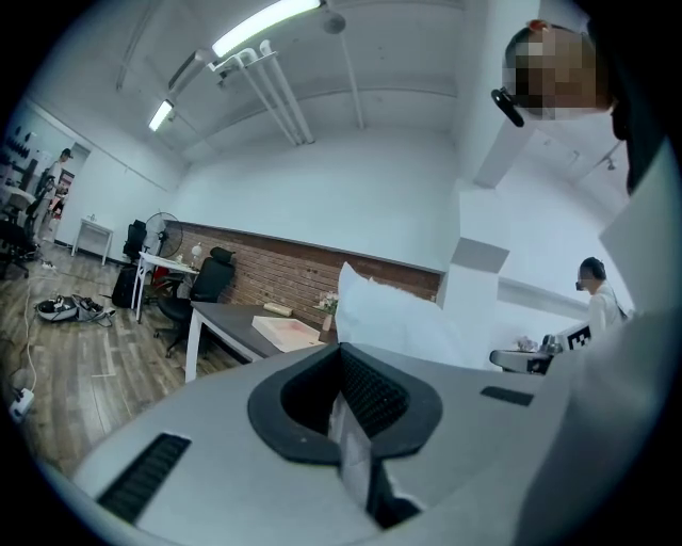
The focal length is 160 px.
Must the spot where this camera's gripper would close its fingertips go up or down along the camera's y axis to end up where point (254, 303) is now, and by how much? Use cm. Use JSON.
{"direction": "down", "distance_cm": 29.8}

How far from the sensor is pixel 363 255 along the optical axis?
131.4cm

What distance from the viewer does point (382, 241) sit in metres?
1.27

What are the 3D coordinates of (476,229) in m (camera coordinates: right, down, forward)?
(0.939, -0.284, 0.893)

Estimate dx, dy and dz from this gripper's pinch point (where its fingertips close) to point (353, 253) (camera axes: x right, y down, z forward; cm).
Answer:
(10.1, -20.3, 123.1)

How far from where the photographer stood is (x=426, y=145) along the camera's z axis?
1.36 metres

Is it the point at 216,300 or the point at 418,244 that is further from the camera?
the point at 216,300

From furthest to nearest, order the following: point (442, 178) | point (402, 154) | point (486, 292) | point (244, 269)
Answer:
1. point (244, 269)
2. point (402, 154)
3. point (442, 178)
4. point (486, 292)

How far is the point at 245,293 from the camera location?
1.65 meters

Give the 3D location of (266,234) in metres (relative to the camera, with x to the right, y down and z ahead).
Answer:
(-0.769, -0.387, 1.579)

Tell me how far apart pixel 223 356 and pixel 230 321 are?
117.7cm

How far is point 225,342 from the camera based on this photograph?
1580mm

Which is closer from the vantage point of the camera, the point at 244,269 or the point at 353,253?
the point at 353,253

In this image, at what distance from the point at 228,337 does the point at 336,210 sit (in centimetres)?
128.1

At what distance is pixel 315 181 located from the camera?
5.157 ft

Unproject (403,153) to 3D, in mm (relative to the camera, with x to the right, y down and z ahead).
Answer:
(663, -1244, 1407)

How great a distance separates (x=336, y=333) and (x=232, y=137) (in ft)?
11.83

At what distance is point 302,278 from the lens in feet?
5.00

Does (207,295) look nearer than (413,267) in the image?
No

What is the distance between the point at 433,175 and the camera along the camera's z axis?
1.28 meters

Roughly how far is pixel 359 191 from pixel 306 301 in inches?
45.27

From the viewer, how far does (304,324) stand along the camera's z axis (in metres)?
1.04

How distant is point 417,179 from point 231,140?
3276 millimetres

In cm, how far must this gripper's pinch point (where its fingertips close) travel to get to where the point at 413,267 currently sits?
124.9

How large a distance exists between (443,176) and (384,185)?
60.2cm

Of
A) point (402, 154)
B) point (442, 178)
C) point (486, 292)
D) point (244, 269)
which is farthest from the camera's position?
point (244, 269)

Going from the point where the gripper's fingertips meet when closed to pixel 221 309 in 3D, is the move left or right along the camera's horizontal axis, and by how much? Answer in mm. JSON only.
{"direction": "left", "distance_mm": 774}
